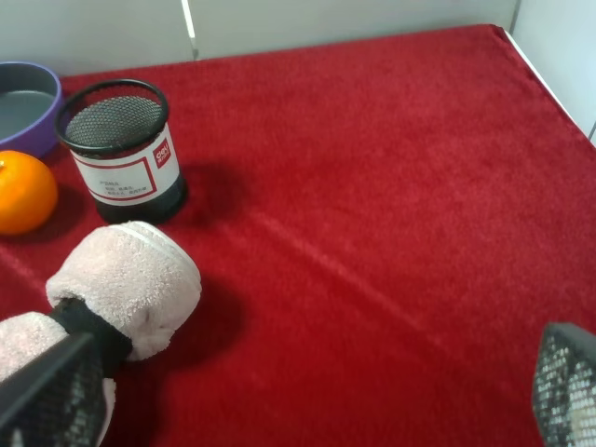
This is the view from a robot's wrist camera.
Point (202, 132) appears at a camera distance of 0.579 m.
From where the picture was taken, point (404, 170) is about 0.531 m away.
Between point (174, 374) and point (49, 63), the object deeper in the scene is point (49, 63).
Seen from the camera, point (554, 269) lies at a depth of 0.448 m.
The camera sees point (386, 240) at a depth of 0.476 m.
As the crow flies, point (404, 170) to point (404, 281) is 0.129 m.
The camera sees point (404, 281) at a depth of 0.447 m.
